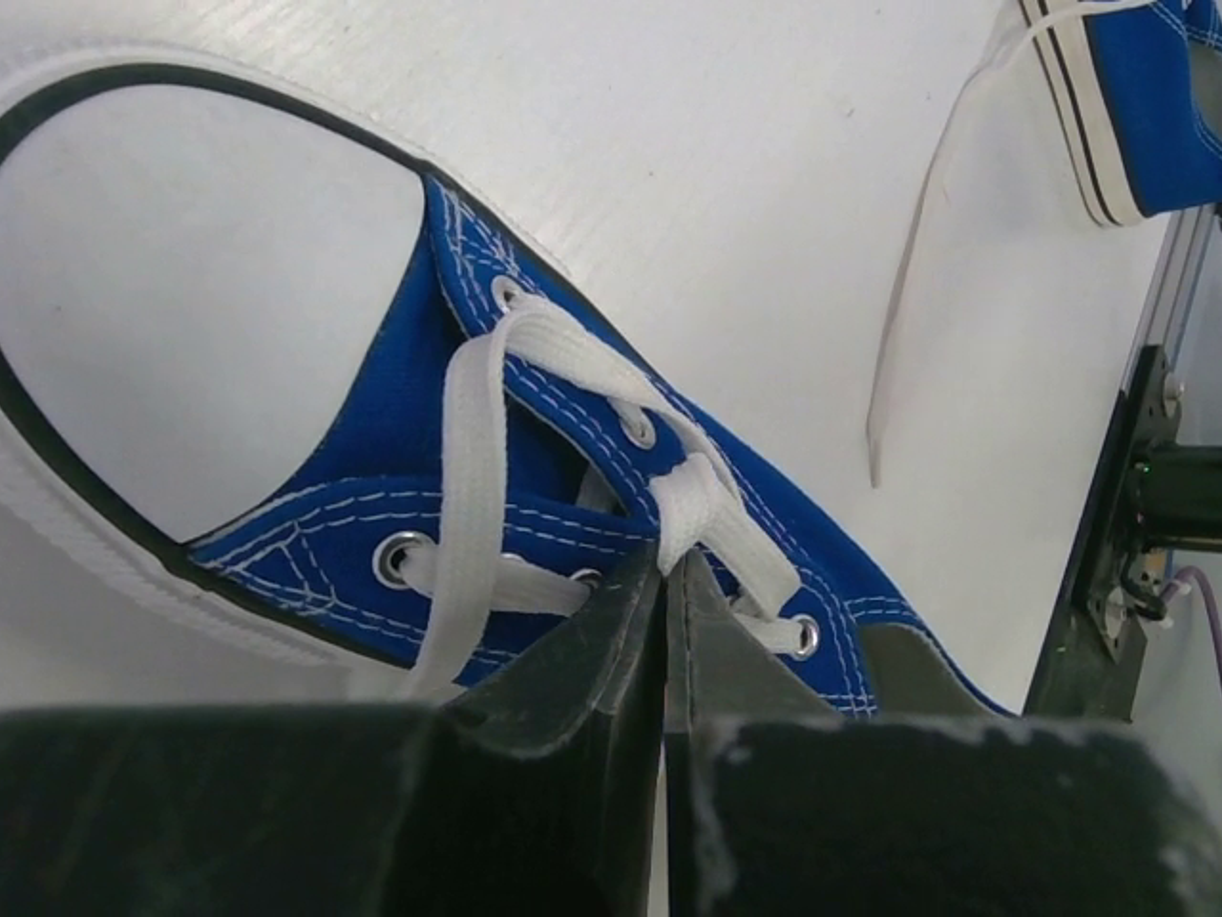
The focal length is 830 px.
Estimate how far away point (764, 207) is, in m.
0.25
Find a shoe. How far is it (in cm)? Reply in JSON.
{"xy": [245, 354], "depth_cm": 11.3}
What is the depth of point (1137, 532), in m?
0.48
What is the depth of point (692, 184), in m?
0.23
